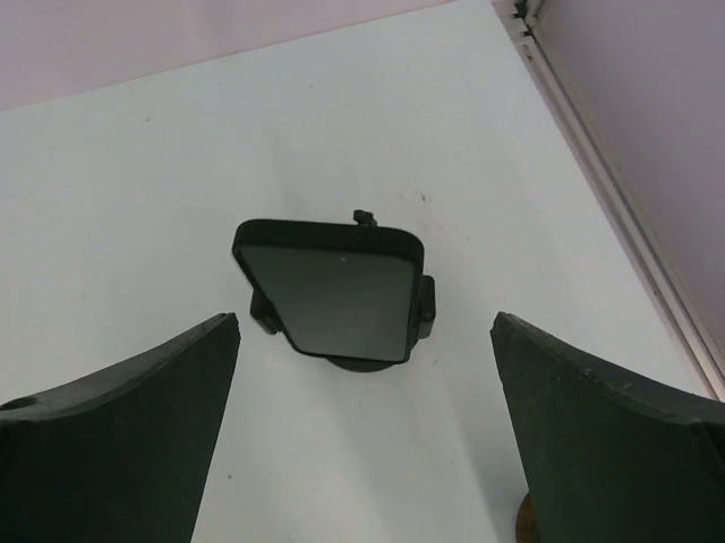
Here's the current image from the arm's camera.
Measured from the camera, the surface at (463,214) is 44.5 cm away.
Measured from the camera, the surface at (215,356) is 13.0 cm away.
Measured from the camera, the surface at (7,298) is 41.6 cm away.
Measured from the camera, the surface at (9,283) is 42.0 cm away.
Measured from the camera, the surface at (417,454) is 37.9 cm away.
